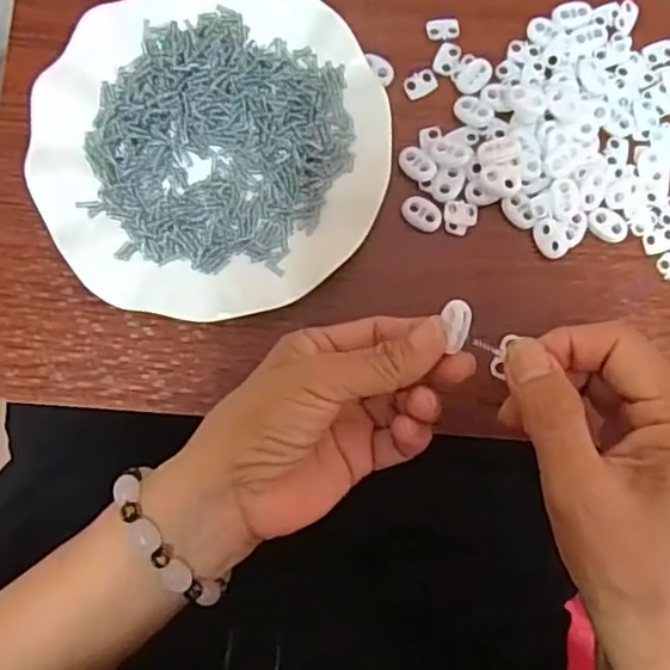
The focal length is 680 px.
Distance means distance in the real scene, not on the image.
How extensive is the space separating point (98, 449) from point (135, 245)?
0.159 m

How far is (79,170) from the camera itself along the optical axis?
360 mm

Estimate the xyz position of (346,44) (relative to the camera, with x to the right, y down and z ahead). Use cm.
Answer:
(0.6, -15.6, 36.8)

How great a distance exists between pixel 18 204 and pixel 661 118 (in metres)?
0.359

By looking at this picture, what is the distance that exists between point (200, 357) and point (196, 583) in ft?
0.434

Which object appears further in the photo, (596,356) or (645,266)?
(645,266)

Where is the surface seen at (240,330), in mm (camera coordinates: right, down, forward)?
(-51, -3, 369)

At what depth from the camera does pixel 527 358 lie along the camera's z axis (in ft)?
0.872

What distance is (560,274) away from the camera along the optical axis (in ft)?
1.221

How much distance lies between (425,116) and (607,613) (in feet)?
0.871

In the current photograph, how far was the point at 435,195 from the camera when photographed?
37.6 centimetres

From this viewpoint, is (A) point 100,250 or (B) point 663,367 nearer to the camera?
(B) point 663,367

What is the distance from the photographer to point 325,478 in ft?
0.986

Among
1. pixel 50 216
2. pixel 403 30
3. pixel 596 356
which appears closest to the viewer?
pixel 596 356

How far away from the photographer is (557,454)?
0.820 feet

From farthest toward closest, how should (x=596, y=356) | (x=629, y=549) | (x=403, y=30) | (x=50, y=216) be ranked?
(x=403, y=30)
(x=50, y=216)
(x=596, y=356)
(x=629, y=549)

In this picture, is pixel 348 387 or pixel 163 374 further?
pixel 163 374

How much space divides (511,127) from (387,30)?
0.301ft

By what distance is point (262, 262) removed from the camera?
359 mm

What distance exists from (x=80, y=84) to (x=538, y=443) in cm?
29.8

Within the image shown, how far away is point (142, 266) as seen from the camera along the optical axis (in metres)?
0.354

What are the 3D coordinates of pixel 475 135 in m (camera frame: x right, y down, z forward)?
(0.078, -0.111, 0.381)

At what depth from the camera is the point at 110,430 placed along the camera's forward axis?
44.1 centimetres
